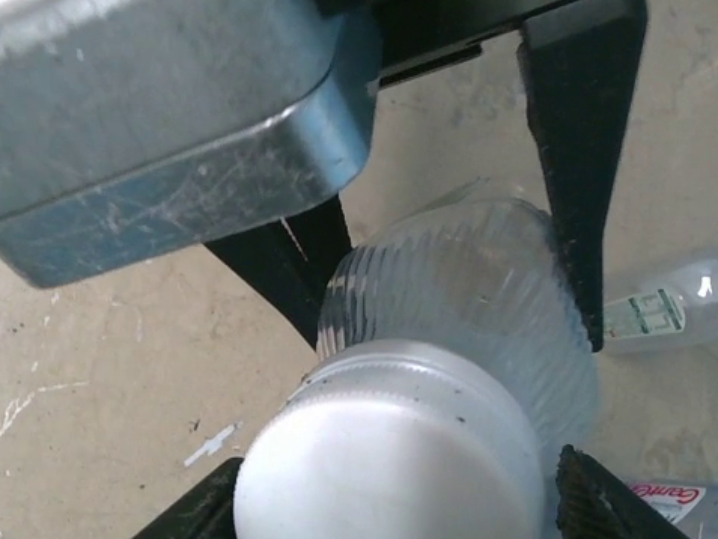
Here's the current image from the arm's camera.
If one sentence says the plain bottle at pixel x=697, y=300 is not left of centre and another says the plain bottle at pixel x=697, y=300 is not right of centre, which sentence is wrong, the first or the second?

the second

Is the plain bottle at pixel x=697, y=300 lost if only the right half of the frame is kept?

no

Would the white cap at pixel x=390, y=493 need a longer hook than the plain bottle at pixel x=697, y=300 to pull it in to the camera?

no

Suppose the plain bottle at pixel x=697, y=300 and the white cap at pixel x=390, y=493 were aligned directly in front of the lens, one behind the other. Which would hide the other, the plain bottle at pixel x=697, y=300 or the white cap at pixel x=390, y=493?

the white cap

